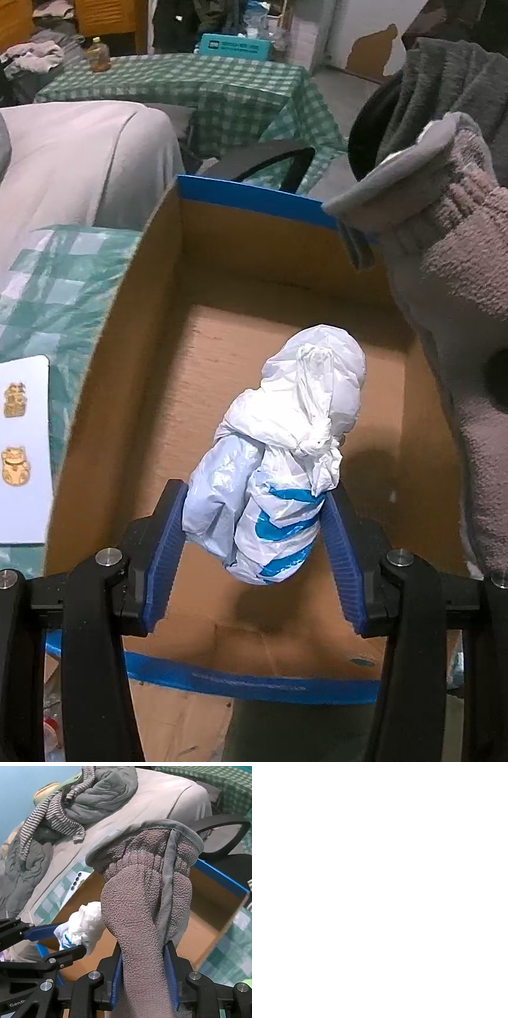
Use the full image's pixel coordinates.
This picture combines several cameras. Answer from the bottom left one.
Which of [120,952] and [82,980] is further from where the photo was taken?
[120,952]

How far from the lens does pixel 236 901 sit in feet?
0.64

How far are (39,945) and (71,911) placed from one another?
9.7 centimetres

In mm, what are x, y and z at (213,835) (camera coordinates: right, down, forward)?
(714, -497, 1148)

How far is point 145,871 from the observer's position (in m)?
0.11

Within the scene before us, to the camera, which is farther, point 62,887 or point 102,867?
point 62,887

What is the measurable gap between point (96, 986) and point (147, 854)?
0.299 feet

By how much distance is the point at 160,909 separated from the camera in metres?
0.11

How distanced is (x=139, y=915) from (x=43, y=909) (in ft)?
1.44

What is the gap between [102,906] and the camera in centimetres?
11.5

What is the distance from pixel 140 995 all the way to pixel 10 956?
46.14 inches

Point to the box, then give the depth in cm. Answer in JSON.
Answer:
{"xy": [208, 919], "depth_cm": 27.2}

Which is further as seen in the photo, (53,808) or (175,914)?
(53,808)

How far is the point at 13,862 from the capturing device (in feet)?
3.53

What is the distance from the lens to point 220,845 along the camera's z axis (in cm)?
108.6

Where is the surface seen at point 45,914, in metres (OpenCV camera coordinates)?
(-0.250, 0.063, 0.447)

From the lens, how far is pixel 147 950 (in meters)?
0.10

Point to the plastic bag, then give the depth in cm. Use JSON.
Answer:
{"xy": [83, 924], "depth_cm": 16.3}

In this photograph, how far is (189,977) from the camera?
6.8cm

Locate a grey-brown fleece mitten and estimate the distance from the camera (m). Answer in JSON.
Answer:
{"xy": [148, 903], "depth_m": 0.109}
